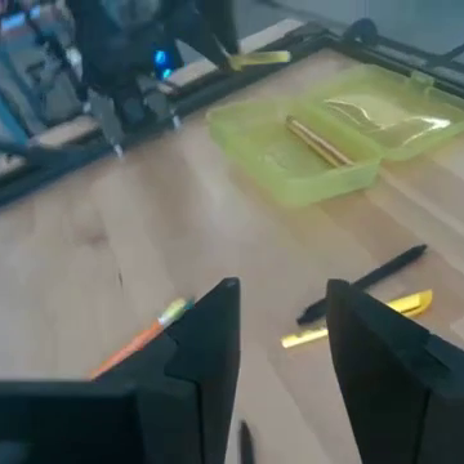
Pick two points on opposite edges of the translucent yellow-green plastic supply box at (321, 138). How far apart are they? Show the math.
Real size ≈ 30.3 cm
Edge pixels: (237, 163), (458, 98)
Apparent size = √((458 − 237)² + (163 − 98)²) = 230 px
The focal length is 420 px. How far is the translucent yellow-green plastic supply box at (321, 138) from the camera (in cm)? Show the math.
Depth = focal length × real size ÷ apparent size = 420 × 30.3 ÷ 230 = 55.3 cm
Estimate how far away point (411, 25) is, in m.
2.726
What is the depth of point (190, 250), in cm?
49.0
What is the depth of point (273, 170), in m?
0.436
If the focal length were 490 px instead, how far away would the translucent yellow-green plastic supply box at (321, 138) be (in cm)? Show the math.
Depth = focal length × real size ÷ apparent size = 490 × 30.3 ÷ 230 = 64.6 cm
